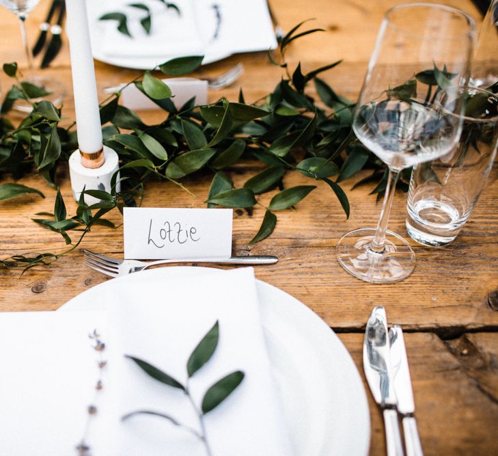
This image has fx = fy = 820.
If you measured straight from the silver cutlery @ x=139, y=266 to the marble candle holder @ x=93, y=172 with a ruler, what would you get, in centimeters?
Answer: 10.1 cm or so.
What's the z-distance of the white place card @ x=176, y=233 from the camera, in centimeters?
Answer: Its depth is about 69.7 cm.
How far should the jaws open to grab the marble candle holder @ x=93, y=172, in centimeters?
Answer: About 4.9 cm across.
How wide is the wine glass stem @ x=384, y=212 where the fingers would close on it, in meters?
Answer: 0.008 m wide.
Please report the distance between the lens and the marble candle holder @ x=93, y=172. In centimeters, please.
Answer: The camera is 72.6 cm from the marble candle holder @ x=93, y=172.
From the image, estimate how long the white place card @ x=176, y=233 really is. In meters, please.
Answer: It's 0.091 m long.
